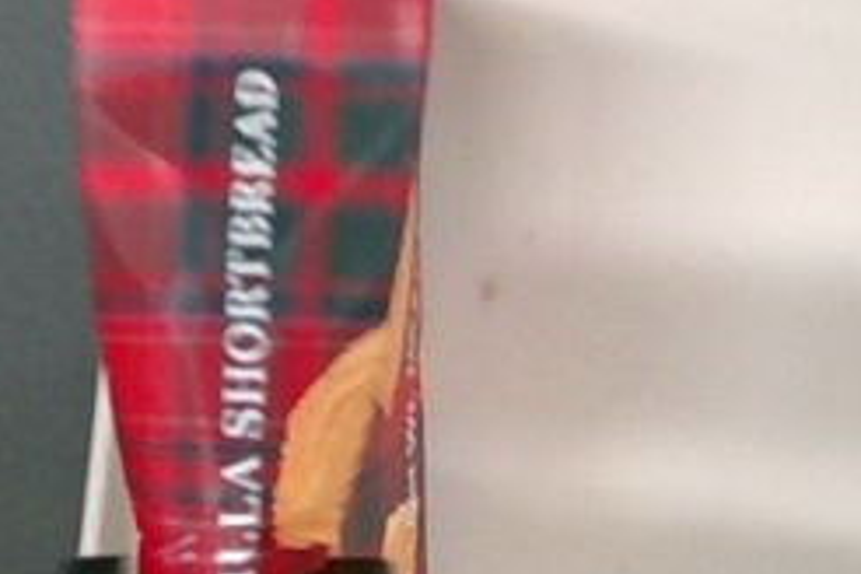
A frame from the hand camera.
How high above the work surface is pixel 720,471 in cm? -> approx. 0 cm
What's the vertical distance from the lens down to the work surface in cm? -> approx. 25 cm
